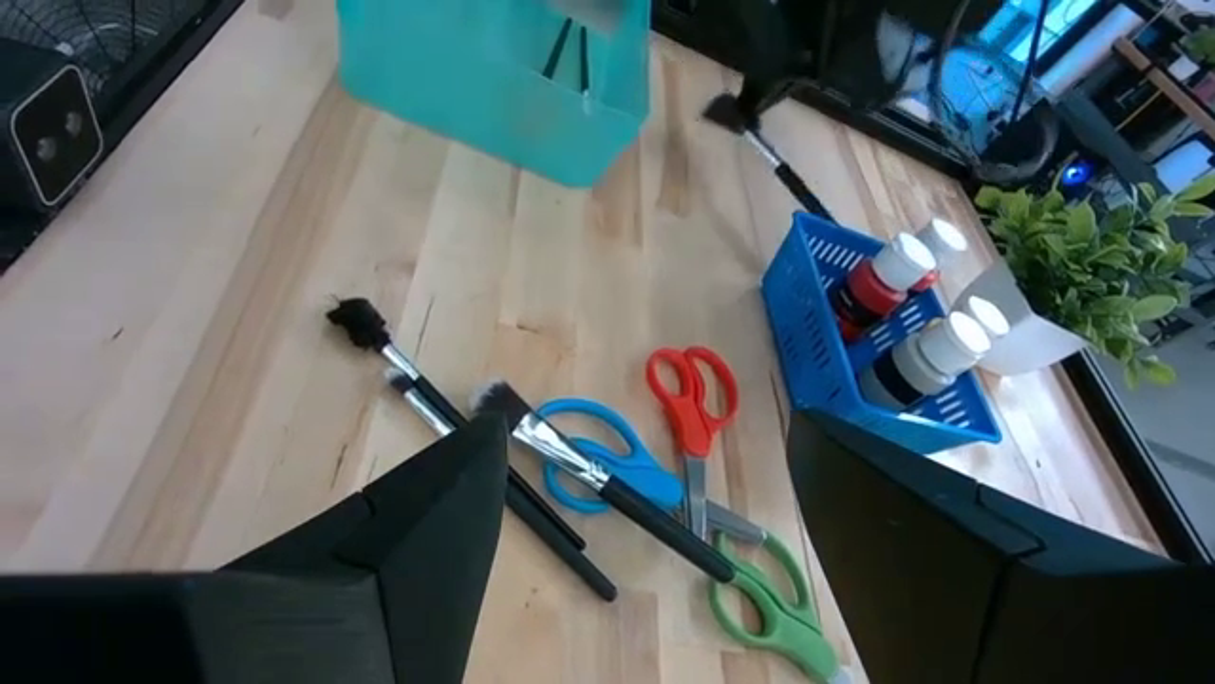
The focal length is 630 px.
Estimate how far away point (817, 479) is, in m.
0.106
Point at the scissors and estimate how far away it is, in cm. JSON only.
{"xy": [693, 424], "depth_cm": 32.3}
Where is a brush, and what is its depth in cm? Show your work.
Location: (542, 430)
Edge pixels: (483, 391), (732, 566)
Size in the image = √((732 - 483)² + (566 - 391)²) = 304 px
Actual size ≈ 13.2 cm
Depth = focal length · actual size / size in the image = 630 · 13.2 / 304 = 27.4 cm
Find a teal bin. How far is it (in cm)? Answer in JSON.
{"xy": [448, 59], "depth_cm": 34.3}
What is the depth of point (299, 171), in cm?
31.9
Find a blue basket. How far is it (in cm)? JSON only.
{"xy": [952, 420], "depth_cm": 37.0}
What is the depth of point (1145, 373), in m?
0.443
